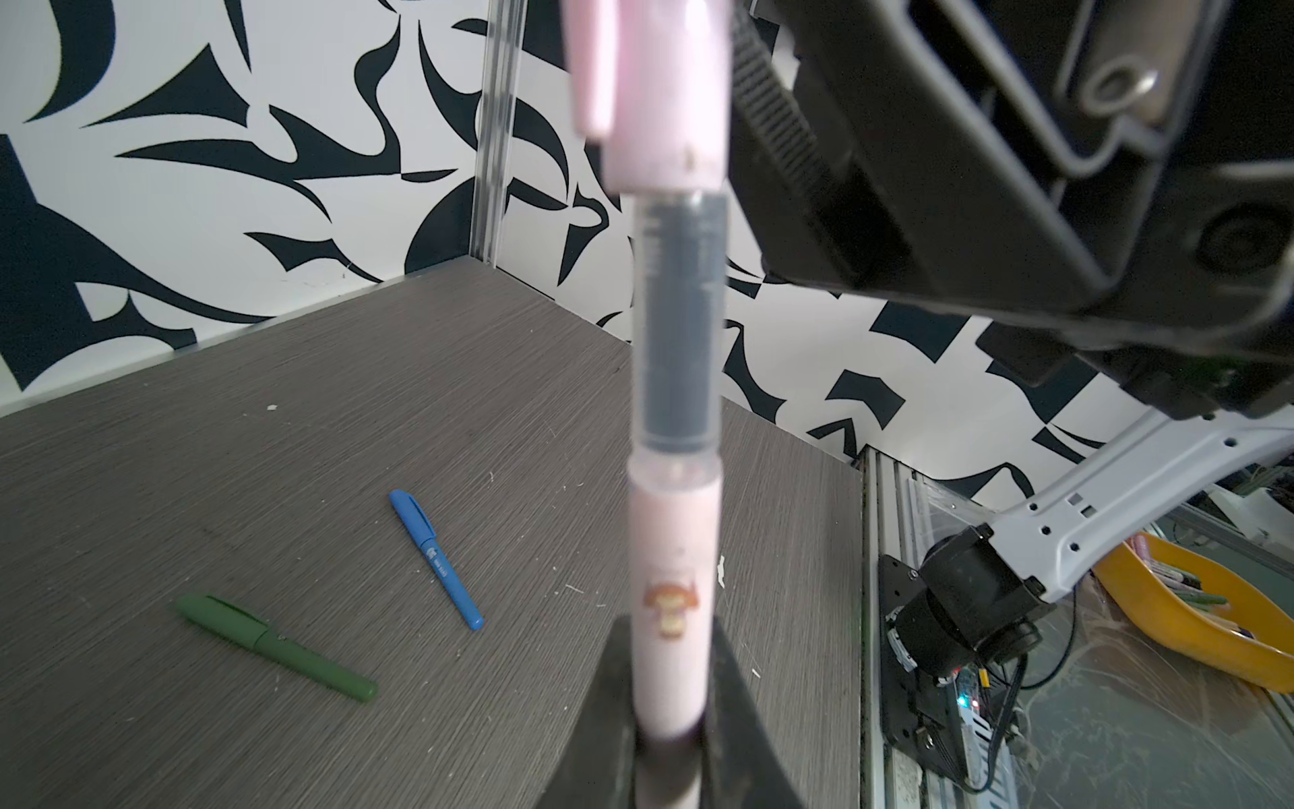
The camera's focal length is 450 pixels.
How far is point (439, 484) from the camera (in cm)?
42.7
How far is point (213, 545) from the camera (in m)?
0.33
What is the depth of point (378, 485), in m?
0.41
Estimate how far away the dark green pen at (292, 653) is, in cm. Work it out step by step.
True size: about 13.9 cm
Endpoints: (180, 597), (376, 695)
Size in pixels = sqrt((376 - 180)^2 + (695 - 597)^2) = 219 px
Depth = focal length * true size / size in pixels = 450 * 13.9 / 219 = 28.6 cm
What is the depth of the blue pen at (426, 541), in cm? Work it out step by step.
True size: about 13.6 cm
Endpoints: (397, 489), (477, 629)
Size in pixels = sqrt((477 - 397)^2 + (629 - 489)^2) = 161 px
Depth = focal length * true size / size in pixels = 450 * 13.6 / 161 = 38.0 cm
